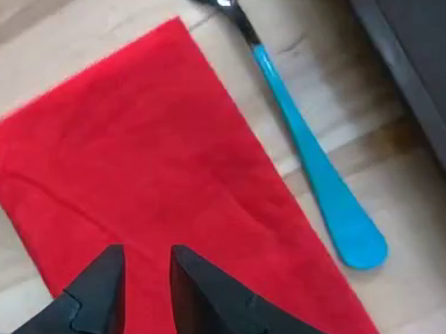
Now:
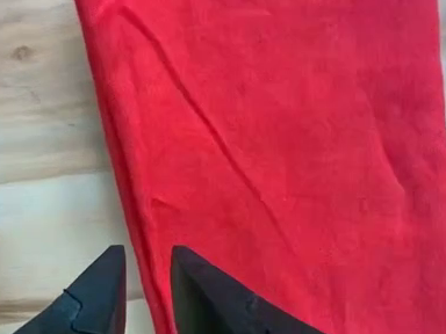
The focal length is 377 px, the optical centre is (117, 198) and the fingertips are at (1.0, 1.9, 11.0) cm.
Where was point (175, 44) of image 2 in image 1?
[55, 181]
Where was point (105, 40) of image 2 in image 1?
[3, 194]
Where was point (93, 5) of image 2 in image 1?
out of view
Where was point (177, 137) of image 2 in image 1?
[75, 240]
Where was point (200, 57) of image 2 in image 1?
[75, 183]
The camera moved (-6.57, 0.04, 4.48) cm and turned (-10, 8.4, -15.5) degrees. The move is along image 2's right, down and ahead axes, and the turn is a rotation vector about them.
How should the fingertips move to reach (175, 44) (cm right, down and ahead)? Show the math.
In image 1: (55, 181)
Lens distortion: small
With the camera's turn undone = (55, 181) rotated by (10, -8.4, 15.5) degrees = (11, 88)
Disparity in x = 11 - 175 = -164 px
Pixels from centre = 11 - 117 = -106 px
Depth = (focal length × move right - pixels from centre × move ahead) / disparity = (377 × (-6.57) - (-106) × 4.48) / (-164) = (-2476.89 - (-474.88)) / (-164) = -2002.01 / (-164) = 12.2 cm
Right of the camera = (x - centre x) × depth / focal length = (175 - 117) × 12.2 / 377 = 1.9 cm
Down from the camera = (y - centre y) × depth / focal length = (44 - 198) × 12.2 / 377 = -5.0 cm
From the fingertips = (right, down, depth) - fingertips = (1.9, -5.0, 12.2) - (1.0, 1.9, 11.0) = (0.9, -6.9, 1.2) cm
Between the fingers? no
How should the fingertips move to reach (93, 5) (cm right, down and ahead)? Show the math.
In image 1: out of view, so can't triangulate
Estimated depth ≈ 12.3 cm
Right of the camera = (x - centre x) × depth / focal length = (93 - 117) × 12.3 / 377 = -0.8 cm
Down from the camera = (y - centre y) × depth / focal length = (5 - 198) × 12.3 / 377 = -6.3 cm
From the fingertips = (right, down, depth) - fingertips = (-0.8, -6.3, 12.3) - (1.0, 1.9, 11.0) = (-1.8, -8.2, 1.3) cm
Between the fingers? no
